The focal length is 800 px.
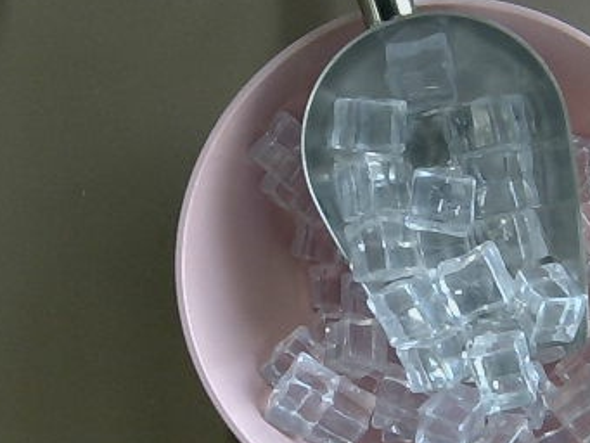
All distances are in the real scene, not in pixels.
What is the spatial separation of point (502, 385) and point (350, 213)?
0.087 metres

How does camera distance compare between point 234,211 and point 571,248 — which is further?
point 234,211

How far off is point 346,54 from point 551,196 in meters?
0.091

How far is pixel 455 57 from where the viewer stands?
30.0 centimetres

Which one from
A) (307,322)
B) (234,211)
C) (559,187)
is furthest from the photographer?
(307,322)

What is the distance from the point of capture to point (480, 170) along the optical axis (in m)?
0.300

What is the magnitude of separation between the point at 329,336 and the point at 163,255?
0.106 meters

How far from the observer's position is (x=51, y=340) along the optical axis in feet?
1.329

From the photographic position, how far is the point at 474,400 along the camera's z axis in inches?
11.55

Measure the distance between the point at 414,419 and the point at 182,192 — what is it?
167 mm

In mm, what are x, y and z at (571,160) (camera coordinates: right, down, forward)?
(98, -22, 278)

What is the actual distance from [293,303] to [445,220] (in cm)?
10.0

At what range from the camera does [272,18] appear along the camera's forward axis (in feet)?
1.354

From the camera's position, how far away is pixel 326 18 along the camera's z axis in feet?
1.344

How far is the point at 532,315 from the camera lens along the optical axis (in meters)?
0.287

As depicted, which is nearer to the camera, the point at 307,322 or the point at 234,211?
the point at 234,211

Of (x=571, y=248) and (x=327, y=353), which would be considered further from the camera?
(x=327, y=353)

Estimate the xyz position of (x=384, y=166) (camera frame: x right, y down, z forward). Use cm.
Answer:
(3.4, -2.1, 30.7)

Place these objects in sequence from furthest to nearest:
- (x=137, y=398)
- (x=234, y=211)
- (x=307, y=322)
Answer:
(x=137, y=398)
(x=307, y=322)
(x=234, y=211)

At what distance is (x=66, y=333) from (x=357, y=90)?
0.198m

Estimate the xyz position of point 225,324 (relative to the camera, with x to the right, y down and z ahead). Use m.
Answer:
(-0.027, 0.041, 0.321)

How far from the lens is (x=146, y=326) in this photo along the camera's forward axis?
400 millimetres

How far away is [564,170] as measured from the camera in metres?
0.283
